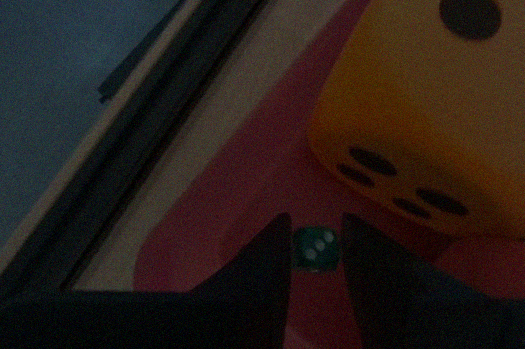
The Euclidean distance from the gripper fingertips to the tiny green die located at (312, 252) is 0.6 in.
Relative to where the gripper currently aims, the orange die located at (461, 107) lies 1.3 in to the right and 1.7 in up.
